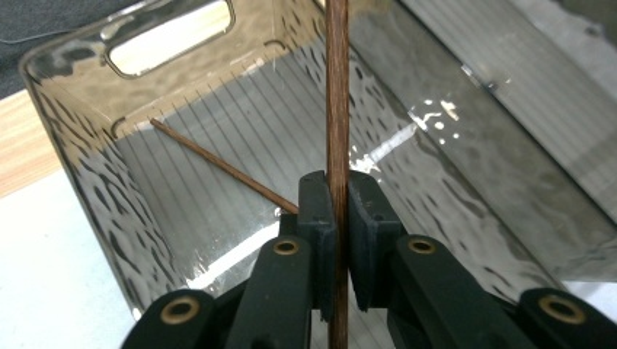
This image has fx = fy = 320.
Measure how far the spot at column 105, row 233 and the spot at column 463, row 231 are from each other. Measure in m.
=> ~0.205 metres.
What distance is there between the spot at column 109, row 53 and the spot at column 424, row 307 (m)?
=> ~0.215 metres.
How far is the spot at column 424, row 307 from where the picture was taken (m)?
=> ~0.056 metres.
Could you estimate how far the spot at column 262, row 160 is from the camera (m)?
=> ~0.224 metres.
